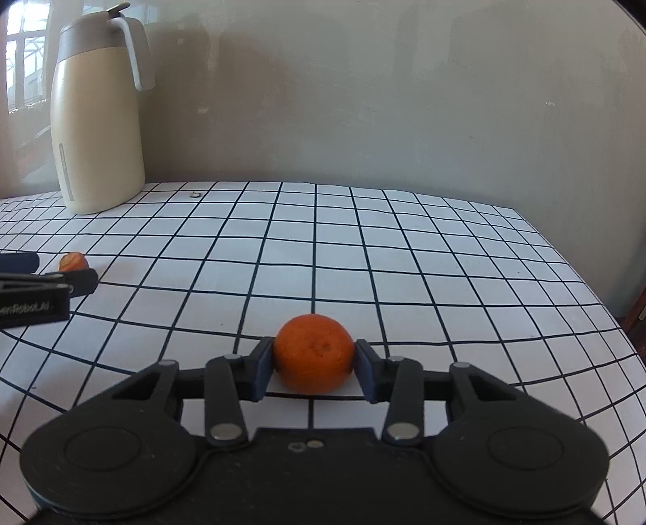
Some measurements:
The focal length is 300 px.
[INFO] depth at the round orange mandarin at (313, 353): 12.5 cm
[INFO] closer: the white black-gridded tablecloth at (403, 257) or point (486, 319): Point (486, 319)
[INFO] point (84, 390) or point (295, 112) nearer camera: Point (84, 390)
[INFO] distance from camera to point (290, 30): 29.9 cm
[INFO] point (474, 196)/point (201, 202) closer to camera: Point (201, 202)
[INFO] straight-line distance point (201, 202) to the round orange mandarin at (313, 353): 29.0 cm
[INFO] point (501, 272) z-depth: 27.0 cm
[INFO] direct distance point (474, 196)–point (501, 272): 21.6 cm
